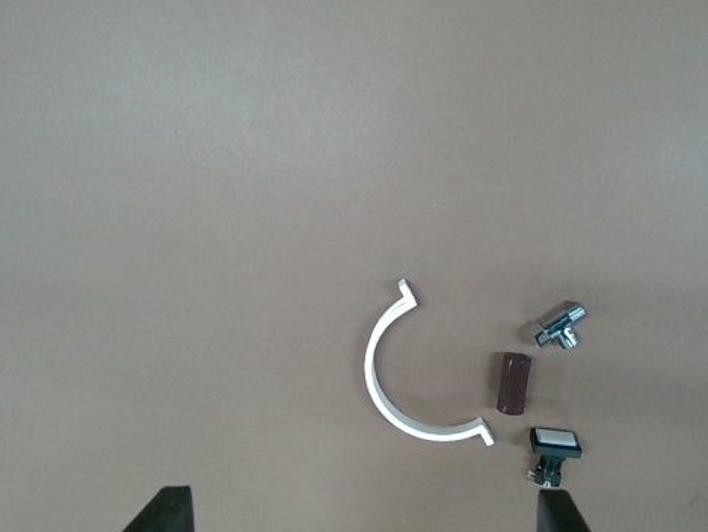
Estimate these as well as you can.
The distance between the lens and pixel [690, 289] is 57.9 cm.
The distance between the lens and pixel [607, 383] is 60.3 cm.
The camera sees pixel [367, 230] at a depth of 61.2 cm.
